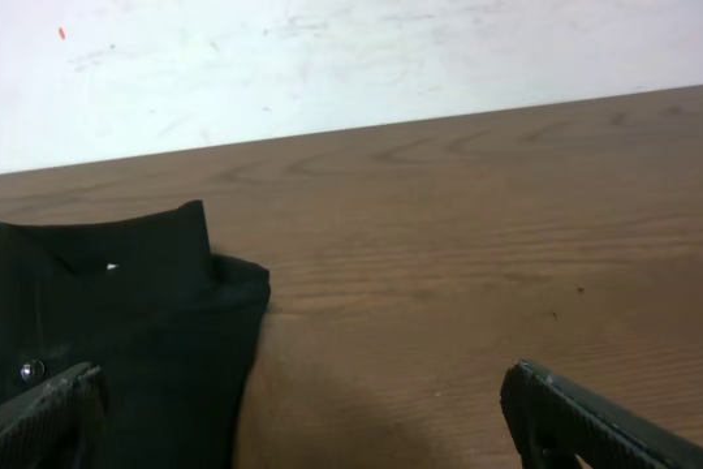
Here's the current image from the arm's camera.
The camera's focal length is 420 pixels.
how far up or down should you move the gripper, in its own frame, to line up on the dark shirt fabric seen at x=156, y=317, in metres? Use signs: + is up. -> -0.089
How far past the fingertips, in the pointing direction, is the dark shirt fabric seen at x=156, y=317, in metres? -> 0.142
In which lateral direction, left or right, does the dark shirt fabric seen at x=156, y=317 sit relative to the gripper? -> left
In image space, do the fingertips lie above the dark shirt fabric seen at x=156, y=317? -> no
